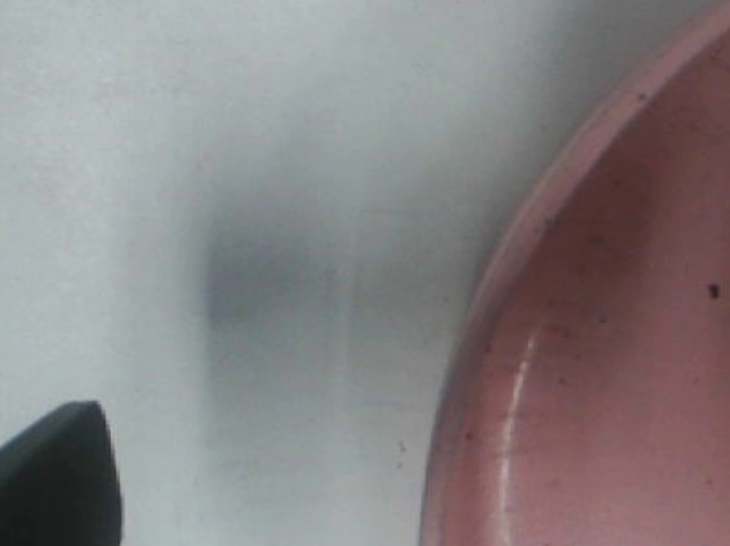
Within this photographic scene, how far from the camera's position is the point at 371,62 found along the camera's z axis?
0.480 feet

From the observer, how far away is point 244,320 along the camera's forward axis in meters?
0.158

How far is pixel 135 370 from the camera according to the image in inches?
6.29

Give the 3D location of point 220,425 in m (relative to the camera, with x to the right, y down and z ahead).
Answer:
(-0.025, 0.027, 0.164)

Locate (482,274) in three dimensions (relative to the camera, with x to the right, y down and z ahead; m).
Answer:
(0.020, 0.000, 0.157)

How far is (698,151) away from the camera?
14.6cm

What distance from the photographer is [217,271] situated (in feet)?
0.510

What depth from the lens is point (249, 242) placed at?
15.4 cm

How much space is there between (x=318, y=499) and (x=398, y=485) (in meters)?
0.015

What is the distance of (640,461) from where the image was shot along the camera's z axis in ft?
0.545

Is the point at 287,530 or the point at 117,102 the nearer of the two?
the point at 117,102

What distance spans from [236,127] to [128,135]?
0.057 feet

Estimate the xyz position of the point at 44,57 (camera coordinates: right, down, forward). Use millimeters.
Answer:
(-50, -34, 144)

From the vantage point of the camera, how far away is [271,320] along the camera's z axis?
0.519ft

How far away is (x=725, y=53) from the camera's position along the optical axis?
0.461 feet

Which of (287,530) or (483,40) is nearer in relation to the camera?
(483,40)

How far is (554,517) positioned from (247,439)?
0.189ft

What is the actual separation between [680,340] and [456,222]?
4.5 cm

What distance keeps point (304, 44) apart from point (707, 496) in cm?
11.0
